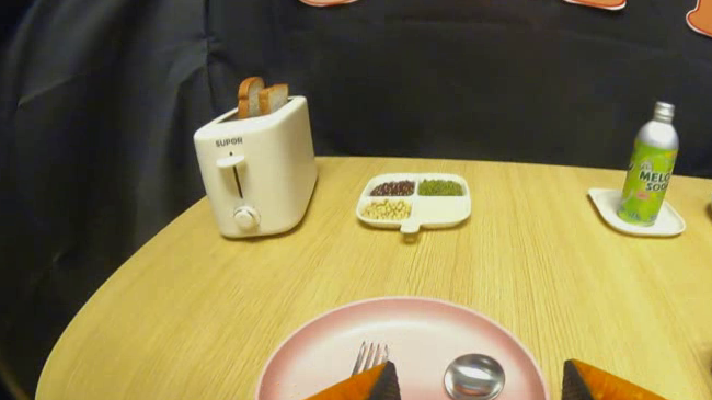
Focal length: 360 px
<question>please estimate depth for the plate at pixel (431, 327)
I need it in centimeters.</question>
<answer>28 centimeters</answer>
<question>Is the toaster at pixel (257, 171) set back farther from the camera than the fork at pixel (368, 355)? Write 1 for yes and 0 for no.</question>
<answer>1</answer>
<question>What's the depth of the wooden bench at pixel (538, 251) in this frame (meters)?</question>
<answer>0.37 meters</answer>
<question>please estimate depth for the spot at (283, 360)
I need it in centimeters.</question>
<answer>25 centimeters</answer>
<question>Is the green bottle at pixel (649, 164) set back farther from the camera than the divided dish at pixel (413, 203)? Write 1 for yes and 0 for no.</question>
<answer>0</answer>
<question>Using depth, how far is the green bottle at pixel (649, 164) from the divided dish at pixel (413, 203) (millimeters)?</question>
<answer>326 millimeters</answer>
